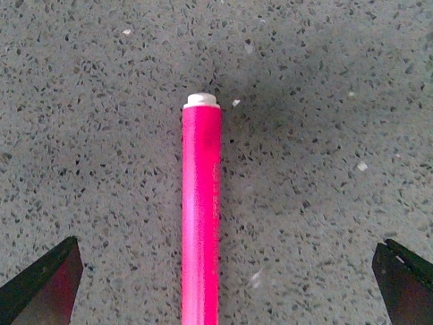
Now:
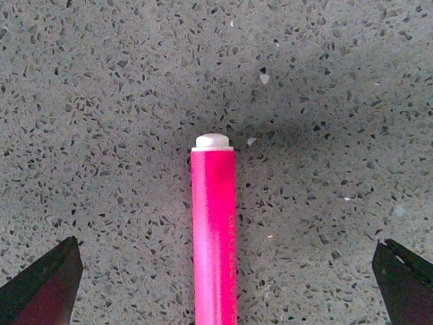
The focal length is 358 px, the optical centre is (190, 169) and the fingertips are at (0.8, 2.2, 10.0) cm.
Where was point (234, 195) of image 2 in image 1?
[220, 149]
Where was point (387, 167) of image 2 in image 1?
[352, 128]
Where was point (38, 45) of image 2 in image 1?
[51, 14]
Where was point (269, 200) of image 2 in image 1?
[250, 155]
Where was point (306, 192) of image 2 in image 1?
[282, 148]
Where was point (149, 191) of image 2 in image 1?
[145, 145]
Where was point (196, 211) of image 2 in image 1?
[185, 163]
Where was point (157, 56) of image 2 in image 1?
[156, 27]
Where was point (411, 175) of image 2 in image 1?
[373, 135]
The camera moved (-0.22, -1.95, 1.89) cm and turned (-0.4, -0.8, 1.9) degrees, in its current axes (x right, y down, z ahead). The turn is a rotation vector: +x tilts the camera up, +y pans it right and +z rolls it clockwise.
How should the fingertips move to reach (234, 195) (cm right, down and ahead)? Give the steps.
Same point in image 1: (220, 149)
Lens distortion: small
Corrected for the turn = (220, 149) rotated by (0.4, 0.8, -1.9) degrees = (224, 145)
Parallax in y = 145 - 195 = -50 px
Pixels from centre = 145 - 169 = -24 px
Depth = (focal length * move down - pixels from centre * move ahead) / parallax = (358 * (-1.95) - (-24) * 1.89) / (-50) = (-698.1 - (-45.36)) / (-50) = -652.74 / (-50) = 13.1 cm
Right of the camera = (x - centre x) * depth / focal length = (234 - 190) * 13.1 / 358 = 1.6 cm
Down from the camera = (y - centre y) * depth / focal length = (195 - 169) * 13.1 / 358 = 1.0 cm
From the fingertips = (right, down, depth) - fingertips = (1.6, 1.0, 13.1) - (0.8, 2.2, 10.0) = (0.8, -1.2, 3.1) cm
Between the fingers? no
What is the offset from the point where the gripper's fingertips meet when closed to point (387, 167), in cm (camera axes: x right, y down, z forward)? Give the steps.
Same point in image 1: (352, 128)
Lens distortion: small
Corrected for the turn = (352, 128) rotated by (0.4, 0.8, -1.9) degrees = (357, 120)
Parallax in y = 120 - 167 = -47 px
Pixels from centre = 120 - 169 = -49 px
Depth = (focal length * move down - pixels from centre * move ahead) / parallax = (358 * (-1.95) - (-49) * 1.89) / (-47) = (-698.1 - (-92.61)) / (-47) = -605.49 / (-47) = 12.9 cm
Right of the camera = (x - centre x) * depth / focal length = (387 - 190) * 12.9 / 358 = 7.1 cm
Down from the camera = (y - centre y) * depth / focal length = (167 - 169) * 12.9 / 358 = -0.1 cm
From the fingertips = (right, down, depth) - fingertips = (7.1, -0.1, 12.9) - (0.8, 2.2, 10.0) = (6.3, -2.3, 2.9) cm
Between the fingers? no
